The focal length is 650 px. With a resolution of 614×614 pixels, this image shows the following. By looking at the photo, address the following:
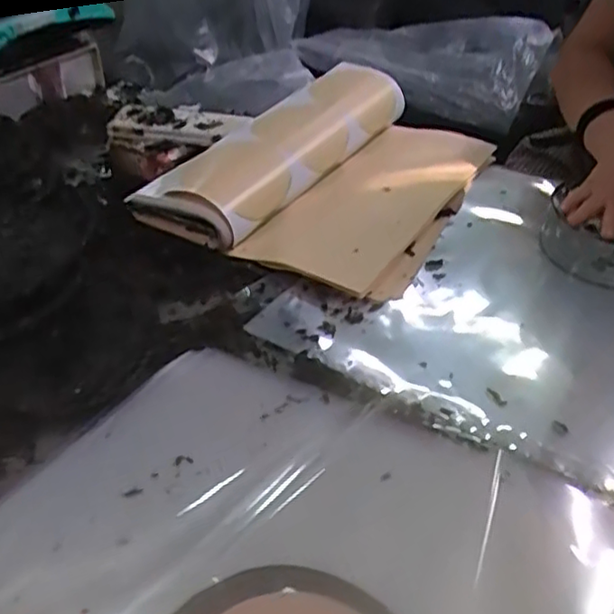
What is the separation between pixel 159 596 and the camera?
459mm

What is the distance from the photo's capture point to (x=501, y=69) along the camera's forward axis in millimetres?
1825

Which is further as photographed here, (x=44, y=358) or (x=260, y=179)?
(x=260, y=179)

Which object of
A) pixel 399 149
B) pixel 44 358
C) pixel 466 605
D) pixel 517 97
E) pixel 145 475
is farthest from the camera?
pixel 517 97

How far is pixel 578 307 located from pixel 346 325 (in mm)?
285

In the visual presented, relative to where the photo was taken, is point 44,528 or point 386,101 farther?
point 386,101

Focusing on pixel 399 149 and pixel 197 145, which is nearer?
pixel 197 145

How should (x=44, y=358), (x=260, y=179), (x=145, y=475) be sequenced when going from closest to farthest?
(x=145, y=475) → (x=44, y=358) → (x=260, y=179)

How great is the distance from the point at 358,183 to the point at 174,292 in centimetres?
32.8

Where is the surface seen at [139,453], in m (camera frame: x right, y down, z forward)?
(-0.143, 0.125, 0.554)

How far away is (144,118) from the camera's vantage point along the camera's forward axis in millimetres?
903

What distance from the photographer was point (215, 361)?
666mm

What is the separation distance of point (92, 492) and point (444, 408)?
0.33 metres

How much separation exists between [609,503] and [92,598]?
0.42m

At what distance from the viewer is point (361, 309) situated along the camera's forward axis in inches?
28.93

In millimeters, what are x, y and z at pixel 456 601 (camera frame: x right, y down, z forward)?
(107, 212, 467)

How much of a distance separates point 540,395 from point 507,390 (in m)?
0.03

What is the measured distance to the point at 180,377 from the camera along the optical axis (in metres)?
0.65

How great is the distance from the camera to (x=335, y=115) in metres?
1.01

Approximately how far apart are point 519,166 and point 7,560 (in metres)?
0.92

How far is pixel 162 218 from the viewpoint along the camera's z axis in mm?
839

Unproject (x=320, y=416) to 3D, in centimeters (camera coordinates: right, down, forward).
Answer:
(1.2, 10.1, 59.7)

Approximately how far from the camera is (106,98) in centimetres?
122.1
